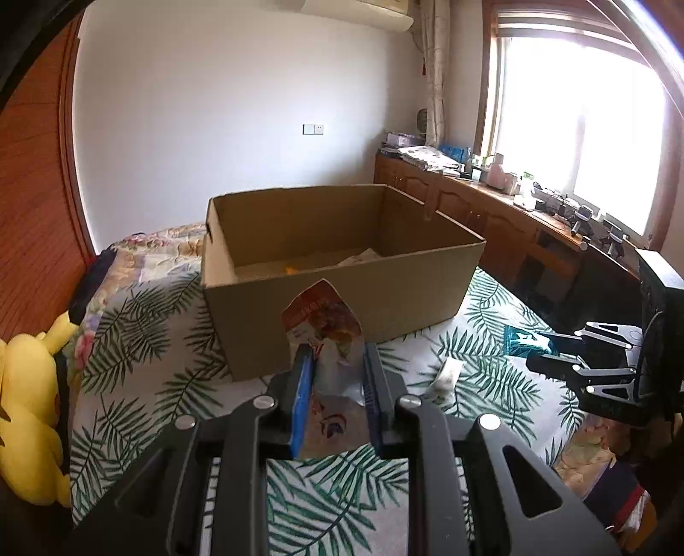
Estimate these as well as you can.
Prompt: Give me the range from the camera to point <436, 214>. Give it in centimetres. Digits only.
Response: 35.4

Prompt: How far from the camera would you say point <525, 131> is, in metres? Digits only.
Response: 1.269

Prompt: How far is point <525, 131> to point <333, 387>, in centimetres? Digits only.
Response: 207.8

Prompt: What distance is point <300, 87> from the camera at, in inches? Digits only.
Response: 61.5

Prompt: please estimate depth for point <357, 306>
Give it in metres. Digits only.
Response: 0.244

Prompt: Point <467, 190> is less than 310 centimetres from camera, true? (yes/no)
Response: Yes.

